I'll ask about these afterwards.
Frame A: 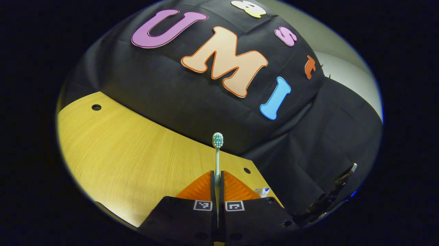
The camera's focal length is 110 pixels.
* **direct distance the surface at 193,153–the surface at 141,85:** 16.6 inches
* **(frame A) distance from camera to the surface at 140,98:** 15.2 inches
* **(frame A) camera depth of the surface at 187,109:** 19.2 inches
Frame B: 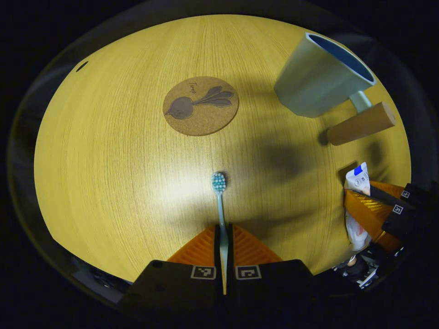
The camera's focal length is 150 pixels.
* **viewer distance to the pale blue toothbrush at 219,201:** 5.2 inches
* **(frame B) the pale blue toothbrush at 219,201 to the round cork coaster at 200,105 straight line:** 4.4 inches
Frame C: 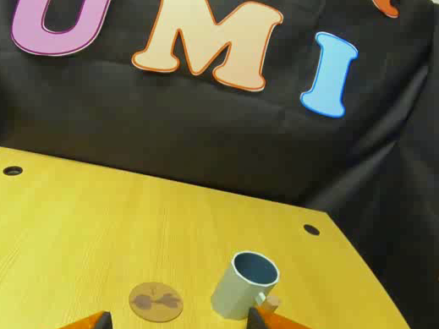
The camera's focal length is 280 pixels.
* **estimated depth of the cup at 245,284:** 12.4 inches
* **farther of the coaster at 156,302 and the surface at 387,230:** The surface at 387,230
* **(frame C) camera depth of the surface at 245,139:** 30.1 inches
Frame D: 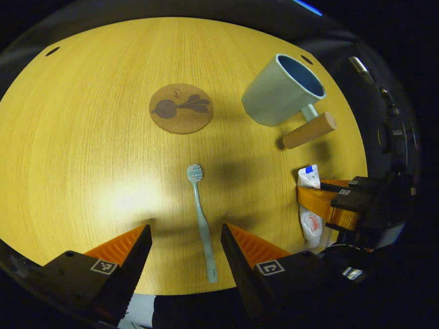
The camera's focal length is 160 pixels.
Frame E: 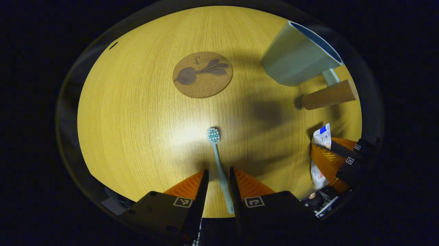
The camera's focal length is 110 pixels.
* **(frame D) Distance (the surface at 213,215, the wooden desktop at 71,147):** 8.0 inches
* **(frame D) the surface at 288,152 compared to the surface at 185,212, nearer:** The surface at 185,212
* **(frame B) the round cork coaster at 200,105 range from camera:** 5.5 inches
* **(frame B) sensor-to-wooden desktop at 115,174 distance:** 5.5 inches
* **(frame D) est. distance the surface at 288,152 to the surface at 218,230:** 6.3 inches
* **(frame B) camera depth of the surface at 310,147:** 5.5 inches
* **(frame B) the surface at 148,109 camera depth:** 5.7 inches
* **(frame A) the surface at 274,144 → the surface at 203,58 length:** 31.9 inches
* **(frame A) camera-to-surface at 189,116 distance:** 20.0 inches
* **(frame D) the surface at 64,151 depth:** 4.8 inches
